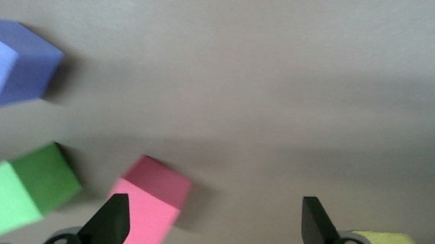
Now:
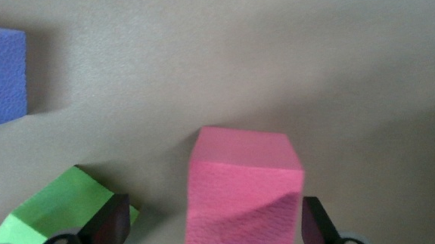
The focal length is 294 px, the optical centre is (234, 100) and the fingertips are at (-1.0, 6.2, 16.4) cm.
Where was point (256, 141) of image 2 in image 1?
[168, 179]
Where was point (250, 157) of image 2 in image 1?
[155, 189]
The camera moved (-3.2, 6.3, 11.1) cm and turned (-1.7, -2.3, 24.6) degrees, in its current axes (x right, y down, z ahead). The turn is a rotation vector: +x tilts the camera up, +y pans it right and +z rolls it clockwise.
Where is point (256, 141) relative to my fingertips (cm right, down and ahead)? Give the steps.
Match in image 1: (168, 179)
Lens distortion: small
With the camera's turn undone = (168, 179) rotated by (1.7, 2.3, -24.6) degrees = (217, 187)
Shift in y = 187 − 141 = 46 px
Pixels from centre = 187 − 100 = 87 px
Depth = (focal length × move down − pixels from centre × move ahead) ÷ shift = (294 × 6.3 − 87 × 11.1) ÷ 46 = (1852.2 − 965.7) ÷ 46 = 886.5 ÷ 46 = 19.3 cm
Right of the camera = (x − centre x) × depth ÷ focal length = (256 − 234) × 19.3 ÷ 294 = 1.4 cm
Down from the camera = (y − centre y) × depth ÷ focal length = (141 − 100) × 19.3 ÷ 294 = 2.7 cm
From the fingertips = (right, down, depth) − fingertips = (1.4, 2.7, 19.3) − (-1.0, 6.2, 16.4) = (2.4, -3.5, 2.9) cm
Would the fingertips close on that exact spot? no
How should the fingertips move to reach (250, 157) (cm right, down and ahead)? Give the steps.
Match in image 1: (155, 189)
Lens distortion: small
With the camera's turn undone = (155, 189) rotated by (1.7, 2.3, -24.6) degrees = (209, 201)
Shift in y = 201 − 157 = 44 px
Pixels from centre = 201 − 100 = 101 px
Depth = (focal length × move down − pixels from centre × move ahead) ÷ shift = (294 × 6.3 − 101 × 11.1) ÷ 44 = (1852.2 − 1121.1) ÷ 44 = 731.1 ÷ 44 = 16.6 cm
Right of the camera = (x − centre x) × depth ÷ focal length = (250 − 234) × 16.6 ÷ 294 = 0.9 cm
Down from the camera = (y − centre y) × depth ÷ focal length = (157 − 100) × 16.6 ÷ 294 = 3.2 cm
From the fingertips = (right, down, depth) − fingertips = (0.9, 3.2, 16.6) − (-1.0, 6.2, 16.4) = (1.9, -3.0, 0.2) cm
Would the fingertips close on that exact spot? no
